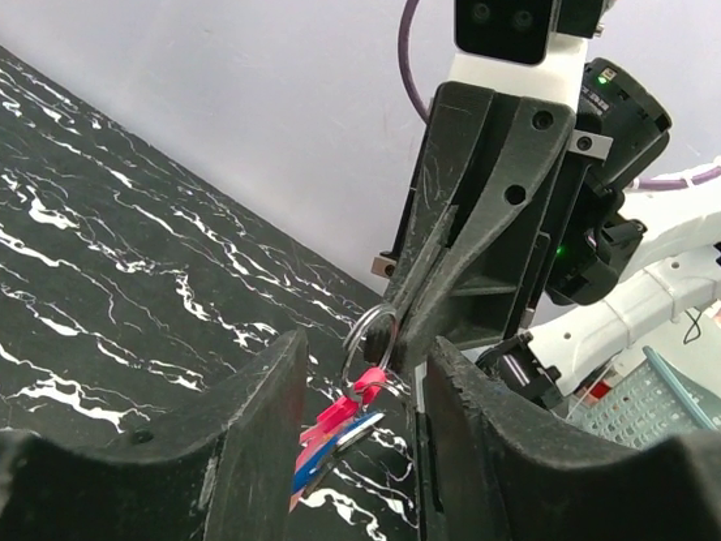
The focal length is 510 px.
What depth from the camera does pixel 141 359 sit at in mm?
402

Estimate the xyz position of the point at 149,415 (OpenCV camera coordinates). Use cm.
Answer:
(-15.2, 10.5, 36.8)

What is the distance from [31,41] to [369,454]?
0.66 metres

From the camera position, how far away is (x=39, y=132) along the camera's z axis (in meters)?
0.54

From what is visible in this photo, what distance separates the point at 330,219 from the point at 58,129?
13.91 inches

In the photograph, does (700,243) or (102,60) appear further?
(102,60)

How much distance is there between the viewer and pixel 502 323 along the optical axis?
219 mm

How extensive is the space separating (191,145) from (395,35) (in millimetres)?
309

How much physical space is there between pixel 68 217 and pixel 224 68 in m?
0.30

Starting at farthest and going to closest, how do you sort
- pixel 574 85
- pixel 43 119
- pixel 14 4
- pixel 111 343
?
pixel 14 4 > pixel 43 119 > pixel 111 343 > pixel 574 85

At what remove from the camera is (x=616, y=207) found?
31.9 cm

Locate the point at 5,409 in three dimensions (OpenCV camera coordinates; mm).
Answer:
(-216, 85, 310)

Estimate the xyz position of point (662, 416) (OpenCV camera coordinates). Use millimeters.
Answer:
(427, 206, 704)

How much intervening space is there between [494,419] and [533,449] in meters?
0.02

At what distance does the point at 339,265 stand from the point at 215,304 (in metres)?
0.28

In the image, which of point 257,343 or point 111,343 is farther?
point 257,343

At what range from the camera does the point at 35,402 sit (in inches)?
12.79

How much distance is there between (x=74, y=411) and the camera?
0.34 m

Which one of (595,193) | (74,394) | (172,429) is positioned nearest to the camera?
(172,429)

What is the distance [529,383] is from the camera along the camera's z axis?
1.602ft

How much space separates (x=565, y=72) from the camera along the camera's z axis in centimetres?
21.5

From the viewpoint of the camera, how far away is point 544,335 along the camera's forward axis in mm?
504

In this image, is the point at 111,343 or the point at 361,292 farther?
the point at 361,292
